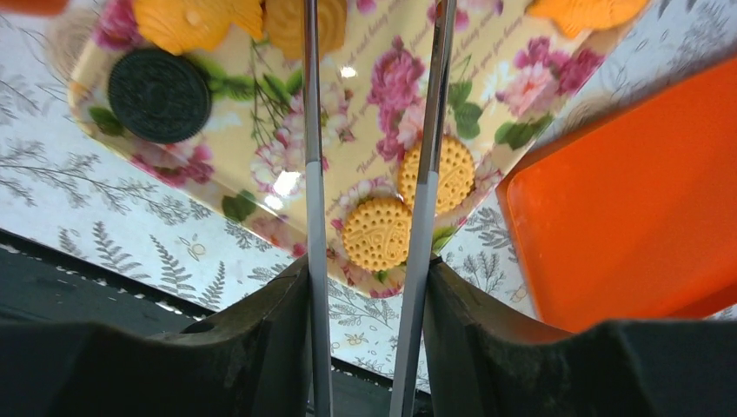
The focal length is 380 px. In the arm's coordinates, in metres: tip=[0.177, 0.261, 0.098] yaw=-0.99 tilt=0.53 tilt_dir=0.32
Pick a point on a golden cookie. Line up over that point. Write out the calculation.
Golden cookie: at (380, 221)
Going straight down, the gripper lands at: (350, 192)
Gap right in the picture ≈ 0.017 m
Gap up in the picture ≈ -0.016 m
Picture right, in the arm's axes = (cos(yaw), sin(yaw)) = (cos(-0.99), sin(-0.99)) = (0.549, -0.836)
Picture up, in the arm's axes = (-sin(yaw), cos(yaw)) = (0.836, 0.549)
Move = gap right × picture right + gap up × picture up = 0.017 × (0.549, -0.836) + (-0.016) × (0.836, 0.549) = (-0.004, -0.023) m
New position = tip + move = (0.177, 0.261) + (-0.004, -0.023) = (0.173, 0.238) m
Distance to move = √((-0.004)² + (-0.023)²) = 0.023 m
Lined up already (within 0.02 m)? 0.023 ≥ 0.02, so no
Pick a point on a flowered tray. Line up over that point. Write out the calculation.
Flowered tray: at (521, 69)
Going straight down, the gripper lands at: (350, 192)
Gap right in the picture ≈ 0.102 m
Gap up in the picture ≈ 0.070 m
Picture right, in the arm's axes = (cos(yaw), sin(yaw)) = (cos(-0.99), sin(-0.99)) = (0.549, -0.836)
Picture up, in the arm's axes = (-sin(yaw), cos(yaw)) = (0.836, 0.549)
Move = gap right × picture right + gap up × picture up = 0.102 × (0.549, -0.836) + 0.070 × (0.836, 0.549) = (0.115, -0.047) m
New position = tip + move = (0.177, 0.261) + (0.115, -0.047) = (0.292, 0.214) m
Distance to move = √(0.115² + (-0.047)²) = 0.124 m
Lined up already (within 0.02 m)? 0.124 ≥ 0.02, so no
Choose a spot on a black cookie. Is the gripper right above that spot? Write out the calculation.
Black cookie: at (160, 99)
Going straight down, the gripper lands at: (350, 192)
Gap right in the picture ≈ -0.093 m
Gap up in the picture ≈ 0.059 m
Picture right, in the arm's axes = (cos(yaw), sin(yaw)) = (cos(-0.99), sin(-0.99)) = (0.549, -0.836)
Picture up, in the arm's axes = (-sin(yaw), cos(yaw)) = (0.836, 0.549)
Move = gap right × picture right + gap up × picture up = -0.093 × (0.549, -0.836) + 0.059 × (0.836, 0.549) = (-0.002, 0.110) m
New position = tip + move = (0.177, 0.261) + (-0.002, 0.110) = (0.175, 0.371) m
Distance to move = √((-0.002)² + 0.110²) = 0.110 m
Lined up (within 0.02 m)? 0.110 ≥ 0.02, so no
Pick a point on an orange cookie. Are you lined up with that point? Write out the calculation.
Orange cookie: at (185, 25)
Going straight down, the gripper lands at: (350, 192)
Gap right in the picture ≈ -0.074 m
Gap up in the picture ≈ 0.091 m
Picture right, in the arm's axes = (cos(yaw), sin(yaw)) = (cos(-0.99), sin(-0.99)) = (0.549, -0.836)
Picture up, in the arm's axes = (-sin(yaw), cos(yaw)) = (0.836, 0.549)
Move = gap right × picture right + gap up × picture up = -0.074 × (0.549, -0.836) + 0.091 × (0.836, 0.549) = (0.035, 0.112) m
New position = tip + move = (0.177, 0.261) + (0.035, 0.112) = (0.212, 0.373) m
Distance to move = √(0.035² + 0.112²) = 0.117 m
Lined up (within 0.02 m)? 0.117 ≥ 0.02, so no
